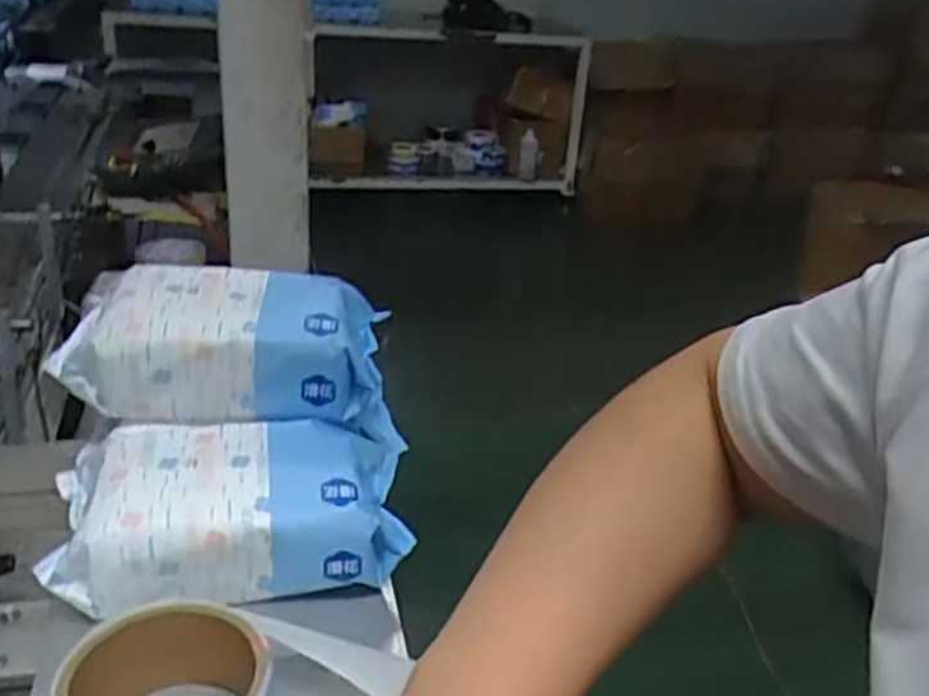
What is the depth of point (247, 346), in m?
0.517
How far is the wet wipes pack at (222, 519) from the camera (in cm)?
49.7
